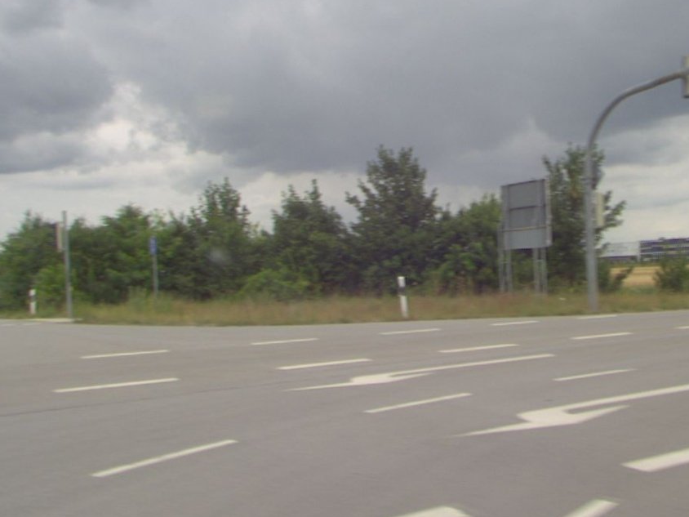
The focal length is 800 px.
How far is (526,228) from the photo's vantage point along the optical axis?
81.2 feet

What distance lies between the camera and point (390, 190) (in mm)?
36055

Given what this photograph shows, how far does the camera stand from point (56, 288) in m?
33.8

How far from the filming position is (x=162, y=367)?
39.0 feet

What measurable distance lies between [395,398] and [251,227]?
27.4 meters

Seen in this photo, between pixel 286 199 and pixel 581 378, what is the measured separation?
90.1 feet

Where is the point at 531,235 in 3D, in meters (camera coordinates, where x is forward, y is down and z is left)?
(24.63, -0.68, -5.87)

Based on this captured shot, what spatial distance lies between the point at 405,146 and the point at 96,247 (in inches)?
545

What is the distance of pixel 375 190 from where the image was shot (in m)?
36.0

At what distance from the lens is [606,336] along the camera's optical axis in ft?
48.5

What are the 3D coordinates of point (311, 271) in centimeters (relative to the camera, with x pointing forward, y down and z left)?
(3382, 53, 134)

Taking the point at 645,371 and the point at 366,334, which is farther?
the point at 366,334

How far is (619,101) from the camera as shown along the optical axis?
2100 centimetres

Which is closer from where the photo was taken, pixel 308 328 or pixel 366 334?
pixel 366 334

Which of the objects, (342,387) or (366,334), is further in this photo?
(366,334)

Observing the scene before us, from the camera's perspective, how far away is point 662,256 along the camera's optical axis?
3250cm

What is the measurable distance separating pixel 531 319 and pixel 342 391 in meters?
11.5

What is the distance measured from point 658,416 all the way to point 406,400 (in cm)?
258

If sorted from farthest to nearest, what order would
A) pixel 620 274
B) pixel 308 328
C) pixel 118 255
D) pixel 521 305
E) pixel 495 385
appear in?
pixel 118 255 → pixel 620 274 → pixel 521 305 → pixel 308 328 → pixel 495 385

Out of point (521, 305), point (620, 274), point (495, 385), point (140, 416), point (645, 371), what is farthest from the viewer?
point (620, 274)

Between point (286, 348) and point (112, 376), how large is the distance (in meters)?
3.73

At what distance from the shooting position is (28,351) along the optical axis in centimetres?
1478

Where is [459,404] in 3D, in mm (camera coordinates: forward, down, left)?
(8015, 1418, -1161)
